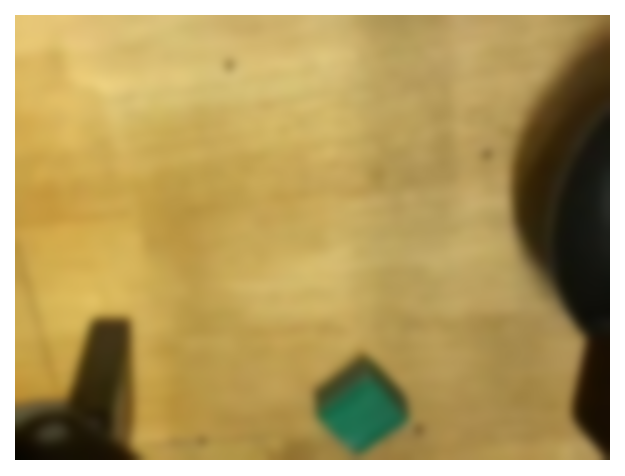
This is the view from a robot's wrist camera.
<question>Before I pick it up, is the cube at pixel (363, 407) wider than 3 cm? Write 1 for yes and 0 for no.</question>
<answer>1</answer>
